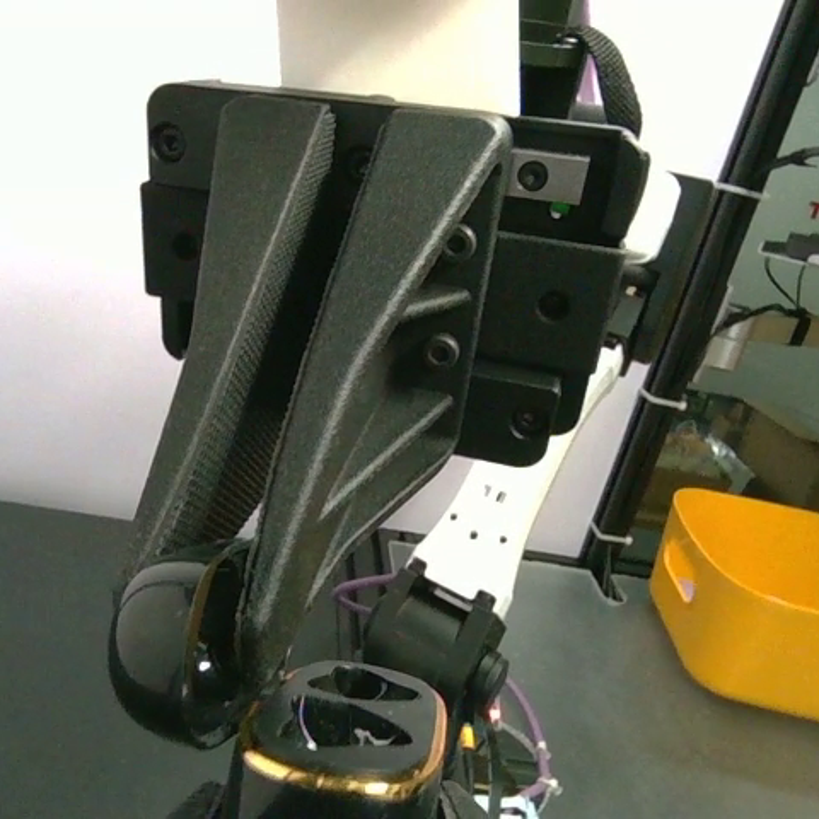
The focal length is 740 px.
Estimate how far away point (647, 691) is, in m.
0.647
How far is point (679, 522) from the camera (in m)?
0.705
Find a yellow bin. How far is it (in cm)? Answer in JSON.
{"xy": [768, 623], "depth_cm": 60.7}
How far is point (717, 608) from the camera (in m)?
0.633
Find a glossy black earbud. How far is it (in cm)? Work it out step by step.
Location: (171, 635)
Edge pixels: (171, 739), (181, 552)
Size in the image = √((181 - 171)² + (739 - 552)²) = 187 px
Actual size ≈ 2.1 cm
Depth = focal length · actual size / size in the image = 740 · 2.1 / 187 = 8.3 cm
